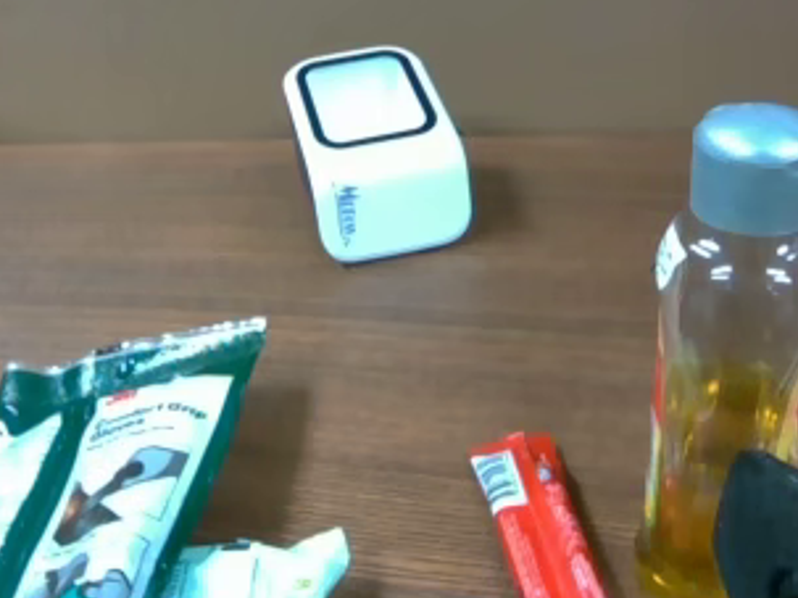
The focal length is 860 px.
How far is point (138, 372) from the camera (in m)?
0.379
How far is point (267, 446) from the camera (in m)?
0.365
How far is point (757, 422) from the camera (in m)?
0.228
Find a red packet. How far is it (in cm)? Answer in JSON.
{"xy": [514, 464], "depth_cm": 32.3}
